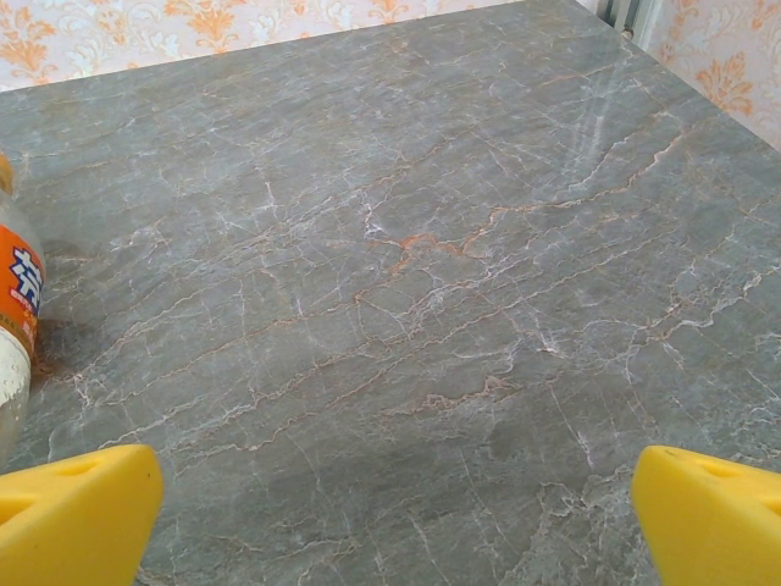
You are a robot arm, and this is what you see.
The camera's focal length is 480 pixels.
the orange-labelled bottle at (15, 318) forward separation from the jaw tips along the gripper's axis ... 8.0 cm
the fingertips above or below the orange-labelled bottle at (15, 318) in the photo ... Below
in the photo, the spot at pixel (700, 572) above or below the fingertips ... Below
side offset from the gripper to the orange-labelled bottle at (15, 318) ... Left: 13.7 cm
